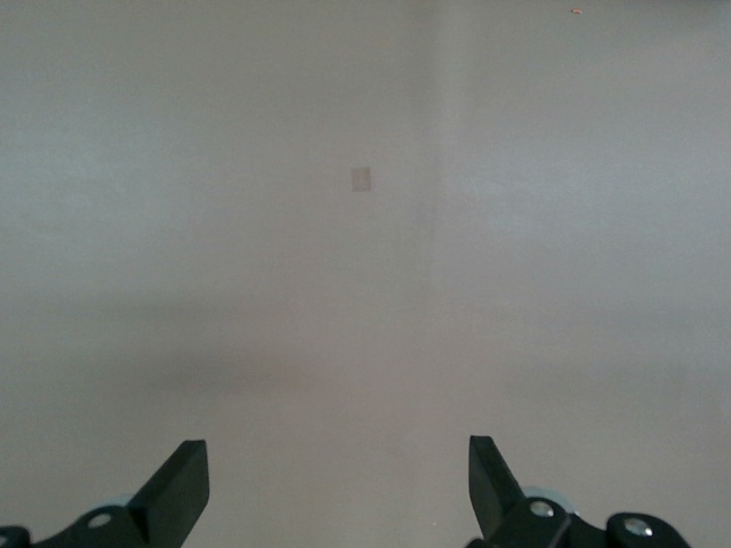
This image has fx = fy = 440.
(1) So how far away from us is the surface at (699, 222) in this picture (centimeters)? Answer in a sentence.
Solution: In camera coordinates, the surface at (699, 222) has a depth of 58 cm.
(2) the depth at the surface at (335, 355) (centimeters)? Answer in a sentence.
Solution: From the viewpoint of this photo, the surface at (335, 355) is 57 cm away.
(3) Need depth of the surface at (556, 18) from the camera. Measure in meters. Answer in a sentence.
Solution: Seen from the camera, the surface at (556, 18) lies at a depth of 0.55 m.
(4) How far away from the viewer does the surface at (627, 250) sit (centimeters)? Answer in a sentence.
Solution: The distance between the lens and the surface at (627, 250) is 58 cm.
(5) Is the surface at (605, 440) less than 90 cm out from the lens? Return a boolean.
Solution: True
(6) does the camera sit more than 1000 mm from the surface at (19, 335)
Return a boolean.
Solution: False
